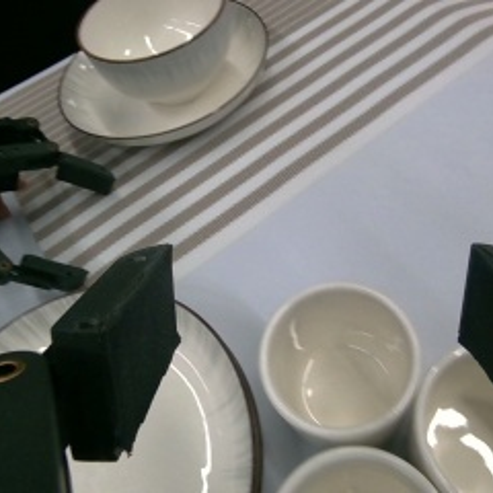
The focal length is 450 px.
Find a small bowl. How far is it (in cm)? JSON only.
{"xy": [339, 350], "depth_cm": 23.6}
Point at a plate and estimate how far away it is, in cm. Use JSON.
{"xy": [198, 452], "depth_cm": 21.8}
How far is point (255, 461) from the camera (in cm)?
18.5
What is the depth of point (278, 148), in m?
0.334
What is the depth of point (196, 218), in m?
0.313
